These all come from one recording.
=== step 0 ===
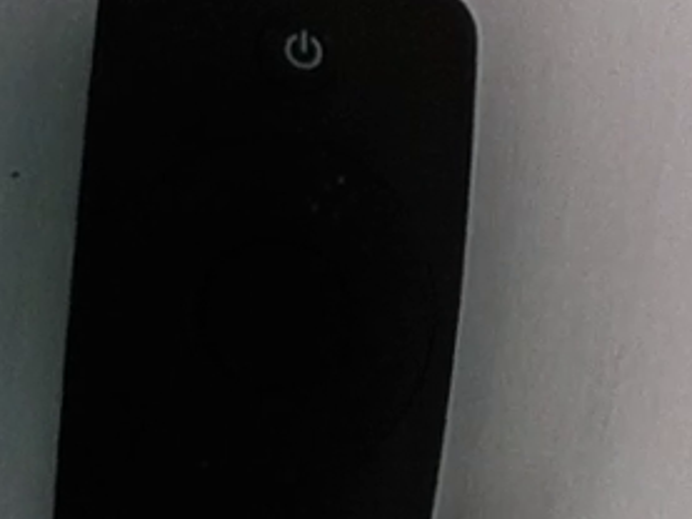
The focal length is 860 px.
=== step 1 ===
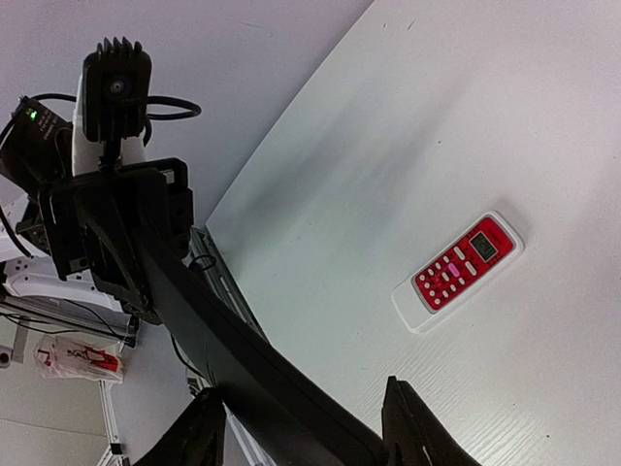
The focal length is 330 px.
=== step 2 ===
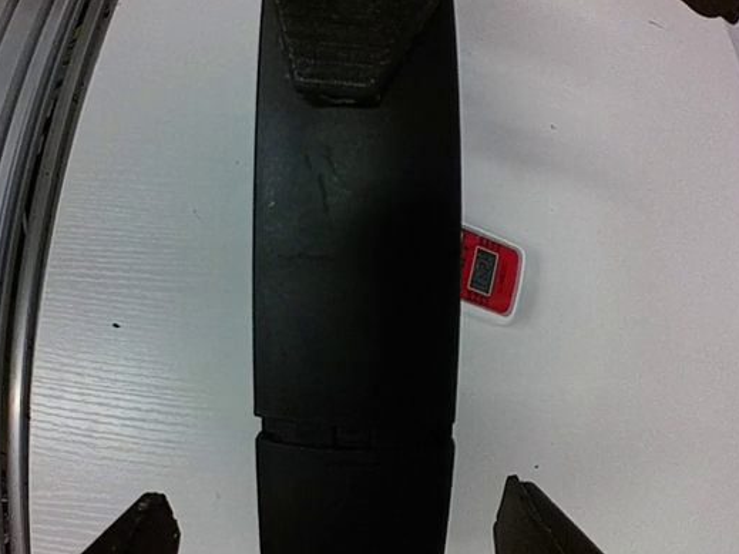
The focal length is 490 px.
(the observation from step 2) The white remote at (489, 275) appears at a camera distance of 28.9 cm.
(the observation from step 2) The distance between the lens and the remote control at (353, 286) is 8.4 cm.
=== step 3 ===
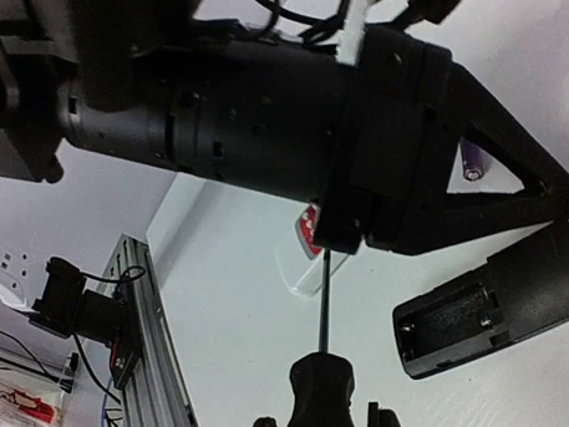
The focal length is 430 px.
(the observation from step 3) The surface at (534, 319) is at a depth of 14.0 cm.
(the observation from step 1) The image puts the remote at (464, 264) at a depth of 28.0 cm.
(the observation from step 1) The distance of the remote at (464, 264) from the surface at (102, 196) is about 28.7 cm.
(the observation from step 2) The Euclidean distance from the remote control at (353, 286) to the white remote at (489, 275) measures 21.9 cm.
